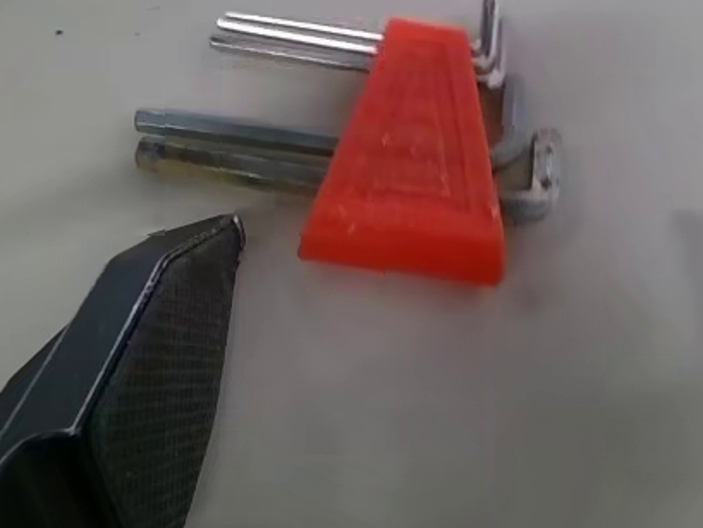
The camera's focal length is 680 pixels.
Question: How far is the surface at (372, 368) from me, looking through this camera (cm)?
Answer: about 10 centimetres

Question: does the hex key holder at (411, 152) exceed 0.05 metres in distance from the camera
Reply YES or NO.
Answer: YES

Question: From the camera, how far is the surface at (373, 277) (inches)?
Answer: about 4 inches

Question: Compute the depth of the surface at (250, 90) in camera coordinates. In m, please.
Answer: about 0.12 metres

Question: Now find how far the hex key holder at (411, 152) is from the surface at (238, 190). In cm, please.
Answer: about 3 centimetres

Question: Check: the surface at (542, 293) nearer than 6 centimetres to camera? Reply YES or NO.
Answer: NO

